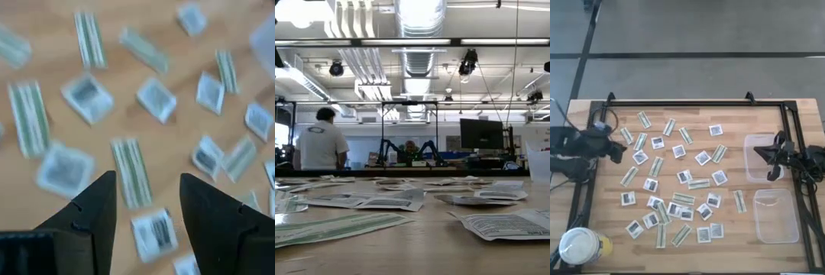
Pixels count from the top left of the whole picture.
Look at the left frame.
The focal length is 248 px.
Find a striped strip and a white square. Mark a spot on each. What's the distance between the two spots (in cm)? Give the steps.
Striped strip: at (131, 169), depth ≈ 29.4 cm
White square: at (66, 169), depth ≈ 27.0 cm
Gap across the image ≈ 7.0 cm
Depth gap = 29.4 - 27.0 = 2.4 cm
Total distance = √(gap across the image² + depth gap²) = √(7.0² + 2.4²) = 7.4 cm
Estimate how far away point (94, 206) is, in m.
0.073
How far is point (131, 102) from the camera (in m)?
0.314
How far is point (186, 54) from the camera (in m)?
0.361
